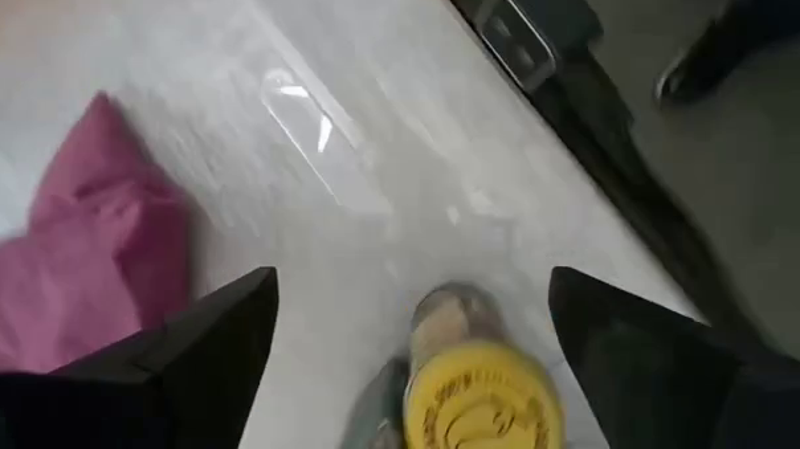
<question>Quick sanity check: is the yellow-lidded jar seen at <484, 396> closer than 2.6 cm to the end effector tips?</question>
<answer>No.</answer>
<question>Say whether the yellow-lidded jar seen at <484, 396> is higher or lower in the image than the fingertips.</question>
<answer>Lower.</answer>
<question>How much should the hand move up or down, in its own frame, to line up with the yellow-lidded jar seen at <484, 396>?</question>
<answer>Down 4.1 cm.</answer>
